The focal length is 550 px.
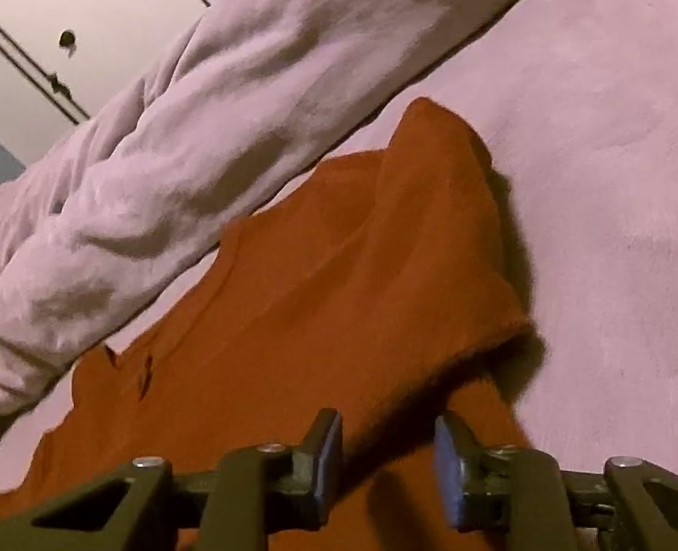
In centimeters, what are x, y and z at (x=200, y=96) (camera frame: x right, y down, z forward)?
(-12.9, -16.4, 48.4)

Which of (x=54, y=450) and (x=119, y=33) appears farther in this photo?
(x=119, y=33)

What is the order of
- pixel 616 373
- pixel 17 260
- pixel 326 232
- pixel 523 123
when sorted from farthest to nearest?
pixel 17 260 > pixel 326 232 > pixel 523 123 > pixel 616 373

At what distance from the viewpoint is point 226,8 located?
1.591 feet

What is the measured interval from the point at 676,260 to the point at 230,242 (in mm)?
319

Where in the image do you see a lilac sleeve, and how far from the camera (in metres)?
(229, 104), 0.463 metres

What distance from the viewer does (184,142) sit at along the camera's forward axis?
482mm

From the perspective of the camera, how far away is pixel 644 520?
6.3 cm

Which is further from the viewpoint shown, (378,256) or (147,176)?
(147,176)

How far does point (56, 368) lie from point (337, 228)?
0.482m

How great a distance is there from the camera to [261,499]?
0.080m

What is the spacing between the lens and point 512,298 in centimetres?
16.8

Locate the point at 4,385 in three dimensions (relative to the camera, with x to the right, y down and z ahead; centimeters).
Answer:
(-44.5, 14.0, 63.0)

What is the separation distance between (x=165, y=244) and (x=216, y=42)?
0.199m

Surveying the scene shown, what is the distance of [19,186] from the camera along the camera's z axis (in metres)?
0.869

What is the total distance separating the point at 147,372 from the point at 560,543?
0.357 m

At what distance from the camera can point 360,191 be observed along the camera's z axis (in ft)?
1.026

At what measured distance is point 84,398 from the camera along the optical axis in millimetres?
445
